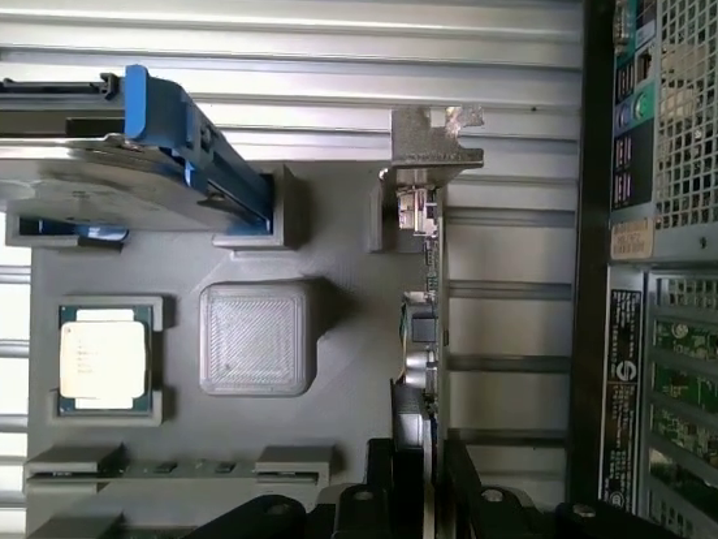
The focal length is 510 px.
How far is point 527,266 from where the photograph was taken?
0.905ft

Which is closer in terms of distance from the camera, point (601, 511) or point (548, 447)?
point (601, 511)

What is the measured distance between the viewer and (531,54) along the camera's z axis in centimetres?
27.7

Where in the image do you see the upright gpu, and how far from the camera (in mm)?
(423, 332), 142 mm

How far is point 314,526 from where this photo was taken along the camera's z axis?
0.09 metres

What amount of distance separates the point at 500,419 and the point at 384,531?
207 mm

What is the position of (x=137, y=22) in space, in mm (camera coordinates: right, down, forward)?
(-122, -136, 282)

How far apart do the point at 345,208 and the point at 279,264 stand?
4.6cm

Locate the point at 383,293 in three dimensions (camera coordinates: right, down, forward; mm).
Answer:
(13, 13, 272)

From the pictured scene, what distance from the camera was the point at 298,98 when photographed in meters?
0.28

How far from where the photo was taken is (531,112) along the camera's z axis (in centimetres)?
27.7

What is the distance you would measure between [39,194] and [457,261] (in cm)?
19.2

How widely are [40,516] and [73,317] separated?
0.349 ft

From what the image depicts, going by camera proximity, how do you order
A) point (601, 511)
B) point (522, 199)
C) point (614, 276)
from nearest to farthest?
point (601, 511) < point (614, 276) < point (522, 199)

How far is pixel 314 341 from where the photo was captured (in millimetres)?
134

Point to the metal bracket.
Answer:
[436, 136]

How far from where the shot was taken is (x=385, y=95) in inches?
10.97

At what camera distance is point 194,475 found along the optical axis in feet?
0.82

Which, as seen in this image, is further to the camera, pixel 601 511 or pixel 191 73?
pixel 191 73
